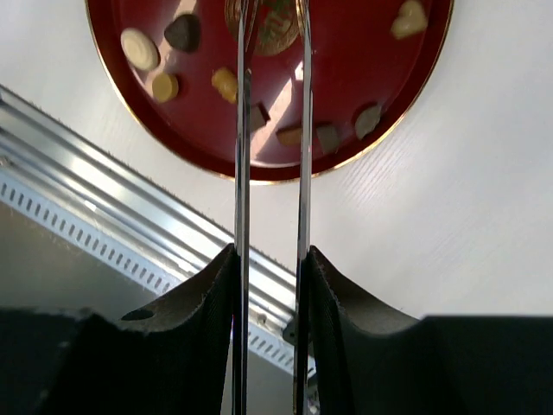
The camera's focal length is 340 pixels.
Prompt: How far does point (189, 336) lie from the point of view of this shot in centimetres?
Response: 5.8

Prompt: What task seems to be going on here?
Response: picking up small pieces

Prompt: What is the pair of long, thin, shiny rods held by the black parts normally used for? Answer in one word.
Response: gripping

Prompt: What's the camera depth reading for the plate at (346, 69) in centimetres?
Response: 30.4

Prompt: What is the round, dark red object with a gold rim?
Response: a plate or tray

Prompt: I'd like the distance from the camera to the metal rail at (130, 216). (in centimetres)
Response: 39.1

